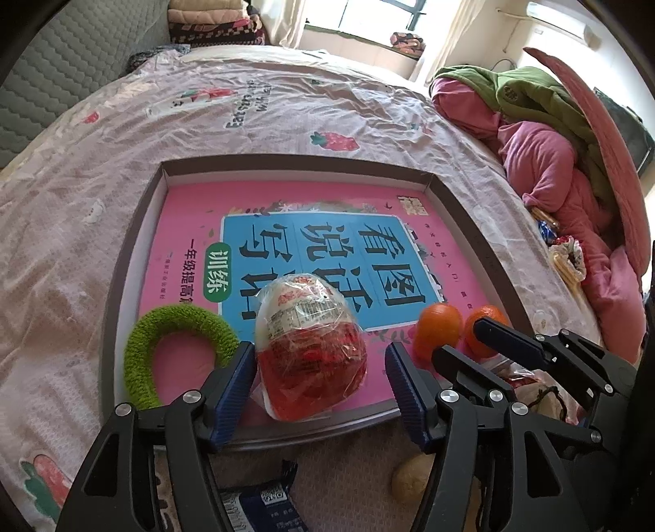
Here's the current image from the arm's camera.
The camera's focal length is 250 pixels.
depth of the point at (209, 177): 21 centimetres
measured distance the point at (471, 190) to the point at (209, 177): 38 centimetres
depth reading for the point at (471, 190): 35 centimetres
